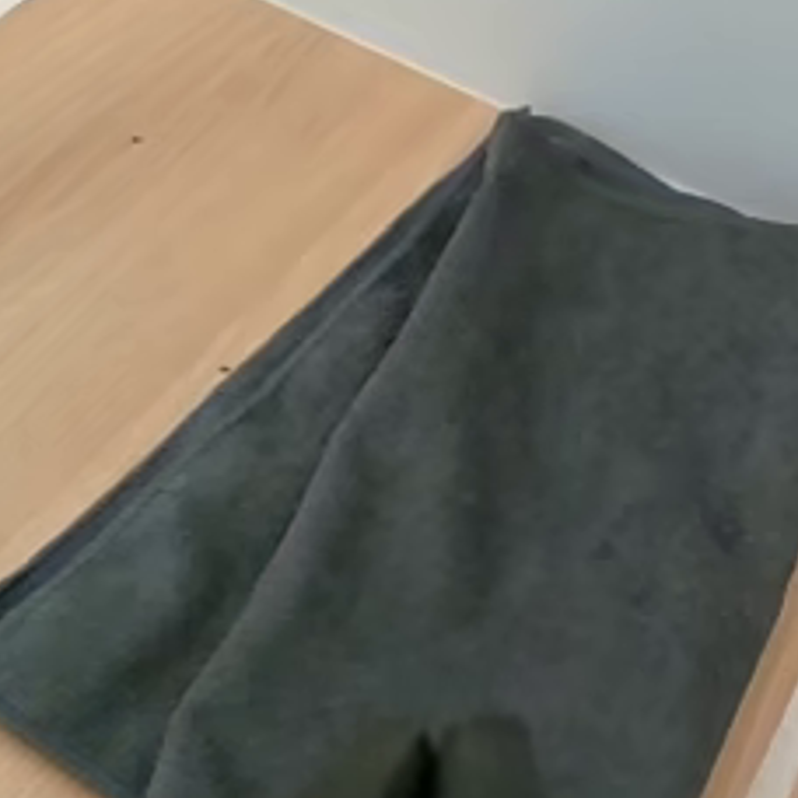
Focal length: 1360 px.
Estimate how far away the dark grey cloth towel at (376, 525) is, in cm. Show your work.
Actual span ≈ 20.9 cm
Opposite edges: (168, 441), (748, 676)
Span in the image = √((748 - 168)² + (676 - 441)²) = 626 px
Depth = focal length · actual span / span in the image = 1360 · 20.9 / 626 = 45.4 cm
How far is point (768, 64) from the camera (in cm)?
54.2
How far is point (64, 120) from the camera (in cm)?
56.0
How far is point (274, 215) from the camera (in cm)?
54.6
